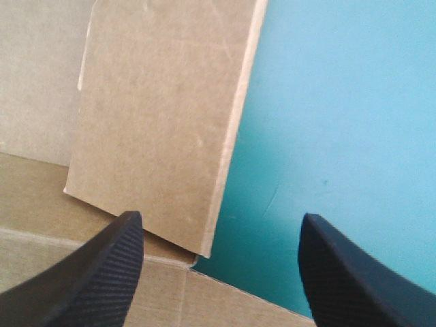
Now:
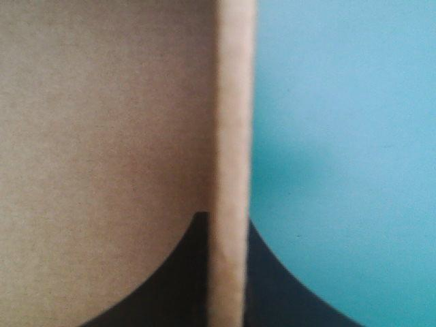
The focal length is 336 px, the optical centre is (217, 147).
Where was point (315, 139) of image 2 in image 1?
[286, 32]
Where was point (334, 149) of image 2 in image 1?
[298, 37]
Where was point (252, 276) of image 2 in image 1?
on the gripper
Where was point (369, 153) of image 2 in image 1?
[322, 37]
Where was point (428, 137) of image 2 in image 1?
[359, 22]
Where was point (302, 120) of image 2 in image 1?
[276, 19]
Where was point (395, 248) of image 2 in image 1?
[347, 103]
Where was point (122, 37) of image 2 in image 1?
out of view
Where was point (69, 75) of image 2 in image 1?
out of view
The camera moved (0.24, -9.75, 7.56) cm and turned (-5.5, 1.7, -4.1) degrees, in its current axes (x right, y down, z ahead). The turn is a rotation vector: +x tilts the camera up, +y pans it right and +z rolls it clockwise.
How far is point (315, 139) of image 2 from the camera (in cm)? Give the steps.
Same point in image 1: (286, 32)
Lens distortion: small
Without the rotation = (286, 32) rotated by (5.5, -1.7, 4.1) degrees = (288, 1)
Shift in y = 1 − 139 = -138 px
Pixels from centre = 1 − 147 = -146 px
Depth = (focal length × move down − pixels from centre × move ahead) ÷ shift = (336 × (-9.75) − (-146) × 7.56) ÷ (-138) = (-3276 − (-1103.76)) ÷ (-138) = -2172.24 ÷ (-138) = 15.7 cm
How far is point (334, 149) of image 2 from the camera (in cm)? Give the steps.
Same point in image 1: (298, 37)
Lens distortion: small
Without the rotation = (298, 37) rotated by (5.5, -1.7, 4.1) degrees = (299, 7)
Shift in y = 7 − 149 = -142 px
Pixels from centre = 7 − 147 = -140 px
Depth = (focal length × move down − pixels from centre × move ahead) ÷ shift = (336 × (-9.75) − (-140) × 7.56) ÷ (-142) = (-3276 − (-1058.4)) ÷ (-142) = -2217.6 ÷ (-142) = 15.6 cm
